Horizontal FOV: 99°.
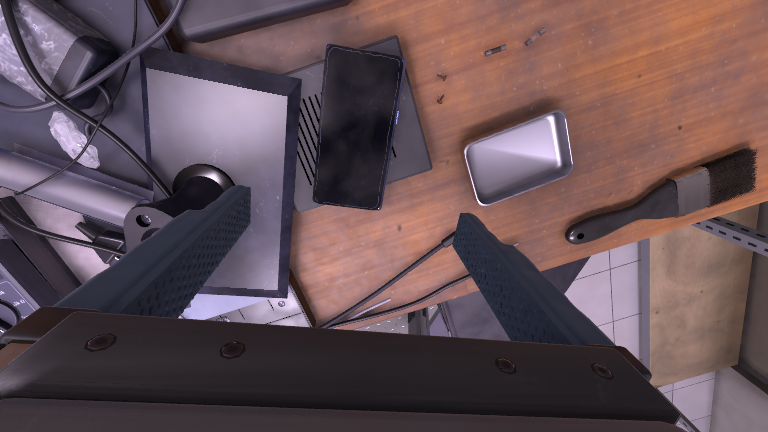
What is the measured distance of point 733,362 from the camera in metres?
1.514

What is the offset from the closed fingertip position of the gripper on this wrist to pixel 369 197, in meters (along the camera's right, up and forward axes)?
(0.002, 0.020, 0.129)

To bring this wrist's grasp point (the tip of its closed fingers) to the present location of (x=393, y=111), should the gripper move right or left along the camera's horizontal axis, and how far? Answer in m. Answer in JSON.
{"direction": "right", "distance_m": 0.026}

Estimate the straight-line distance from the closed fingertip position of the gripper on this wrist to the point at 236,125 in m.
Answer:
0.169

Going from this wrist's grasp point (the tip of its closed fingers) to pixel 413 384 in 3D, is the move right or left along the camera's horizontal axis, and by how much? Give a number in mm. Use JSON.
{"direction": "right", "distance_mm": 22}

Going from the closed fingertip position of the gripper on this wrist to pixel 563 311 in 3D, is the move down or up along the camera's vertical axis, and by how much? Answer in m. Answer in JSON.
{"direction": "down", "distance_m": 0.033}

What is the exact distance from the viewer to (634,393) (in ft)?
0.237

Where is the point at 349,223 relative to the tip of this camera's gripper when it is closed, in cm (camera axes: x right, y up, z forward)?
(-2.3, -0.7, 17.0)

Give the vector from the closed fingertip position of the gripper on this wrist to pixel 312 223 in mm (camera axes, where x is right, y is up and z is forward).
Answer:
(-64, -7, 167)

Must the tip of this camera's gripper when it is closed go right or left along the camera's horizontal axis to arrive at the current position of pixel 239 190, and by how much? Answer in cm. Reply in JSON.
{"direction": "left", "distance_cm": 6.4}

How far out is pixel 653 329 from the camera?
1.399 meters

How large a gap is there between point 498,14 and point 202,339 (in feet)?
1.173

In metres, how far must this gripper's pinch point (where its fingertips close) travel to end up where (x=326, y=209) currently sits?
0.169

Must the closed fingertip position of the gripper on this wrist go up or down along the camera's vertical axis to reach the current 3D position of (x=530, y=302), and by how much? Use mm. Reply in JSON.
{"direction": "down", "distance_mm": 32}

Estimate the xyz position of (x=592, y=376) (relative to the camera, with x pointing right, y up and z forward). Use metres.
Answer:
(0.047, -0.037, 0.075)

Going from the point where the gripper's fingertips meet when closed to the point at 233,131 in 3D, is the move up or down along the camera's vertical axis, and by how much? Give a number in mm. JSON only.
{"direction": "up", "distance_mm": 78}

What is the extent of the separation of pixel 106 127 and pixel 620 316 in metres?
1.854

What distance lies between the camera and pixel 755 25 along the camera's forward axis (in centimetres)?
33.5

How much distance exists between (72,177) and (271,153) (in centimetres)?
17.1

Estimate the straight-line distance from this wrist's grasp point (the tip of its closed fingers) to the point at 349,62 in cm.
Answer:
15.9
